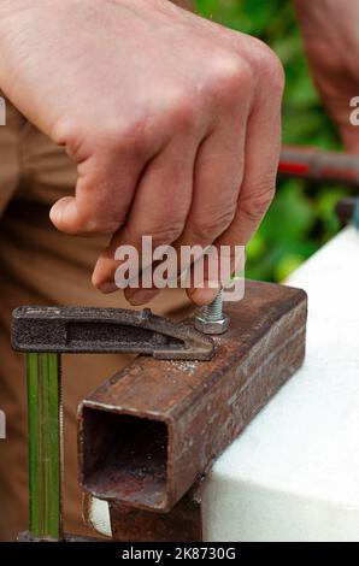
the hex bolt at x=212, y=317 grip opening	1.4 cm.
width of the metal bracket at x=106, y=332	1.8 cm.
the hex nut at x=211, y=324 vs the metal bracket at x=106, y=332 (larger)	The metal bracket.
